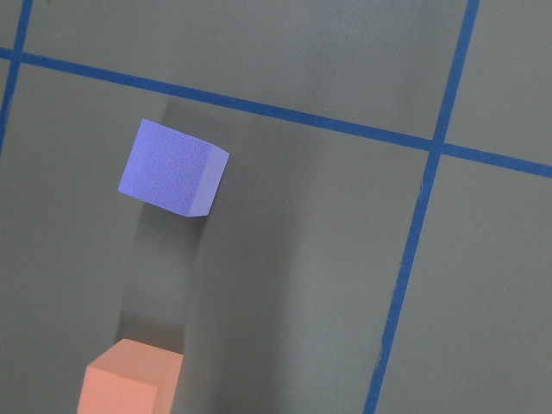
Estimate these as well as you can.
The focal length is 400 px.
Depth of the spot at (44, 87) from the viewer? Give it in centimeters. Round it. 38 cm
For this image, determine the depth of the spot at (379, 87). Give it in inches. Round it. 14 in
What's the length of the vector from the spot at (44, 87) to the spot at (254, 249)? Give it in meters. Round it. 0.25 m
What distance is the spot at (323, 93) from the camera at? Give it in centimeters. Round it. 35 cm
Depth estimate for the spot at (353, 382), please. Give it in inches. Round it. 14 in
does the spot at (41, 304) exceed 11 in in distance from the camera yes
